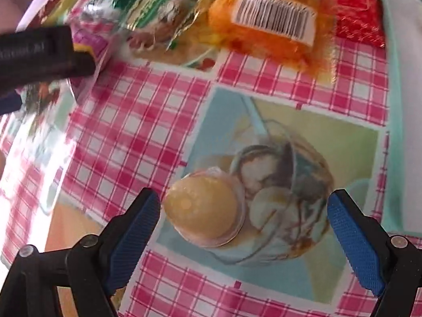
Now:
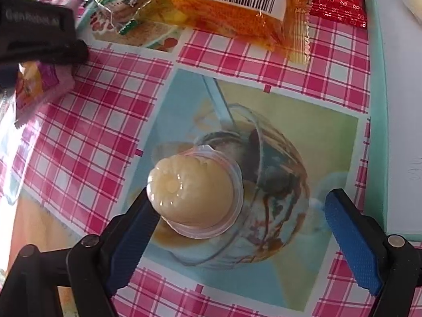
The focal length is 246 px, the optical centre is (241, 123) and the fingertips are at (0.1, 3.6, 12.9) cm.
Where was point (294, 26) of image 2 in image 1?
[321, 49]
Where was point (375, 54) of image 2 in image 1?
[393, 72]
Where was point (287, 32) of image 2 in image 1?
[316, 55]
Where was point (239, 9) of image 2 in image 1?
[274, 36]
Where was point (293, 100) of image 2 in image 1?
[321, 116]
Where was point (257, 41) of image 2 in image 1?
[288, 63]
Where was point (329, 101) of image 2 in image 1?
[353, 116]
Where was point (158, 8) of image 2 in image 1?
[196, 31]
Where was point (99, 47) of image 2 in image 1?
[138, 64]
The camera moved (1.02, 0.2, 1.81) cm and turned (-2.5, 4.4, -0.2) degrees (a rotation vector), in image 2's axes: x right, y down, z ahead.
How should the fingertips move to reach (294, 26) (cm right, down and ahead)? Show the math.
In image 1: (321, 49)
Lens distortion: too large to triangulate
Estimated depth ≈ 12.8 cm
Right of the camera ≈ 3.0 cm
Down from the camera ≈ -5.4 cm
Offset = (right, down, depth) - fingertips = (3.0, -5.4, 12.8) - (0.1, 3.6, 12.9) = (2.9, -9.0, -0.1) cm
If I closed now, would that point be between the fingertips? no
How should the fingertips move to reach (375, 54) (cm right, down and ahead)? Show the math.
In image 1: (393, 72)
Lens distortion: too large to triangulate
Estimated depth ≈ 13.2 cm
Right of the camera ≈ 8.3 cm
Down from the camera ≈ -4.3 cm
Offset = (right, down, depth) - fingertips = (8.3, -4.3, 13.2) - (0.1, 3.6, 12.9) = (8.2, -7.9, 0.3) cm
If I closed now, would that point be between the fingertips? no
